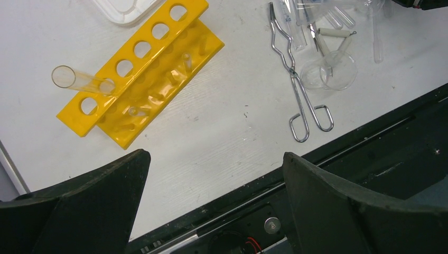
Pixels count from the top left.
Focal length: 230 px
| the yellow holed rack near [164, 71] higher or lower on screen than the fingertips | higher |
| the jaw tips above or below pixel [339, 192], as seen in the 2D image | above |
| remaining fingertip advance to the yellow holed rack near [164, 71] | 215 millimeters |
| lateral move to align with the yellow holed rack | left by 89 millimeters |
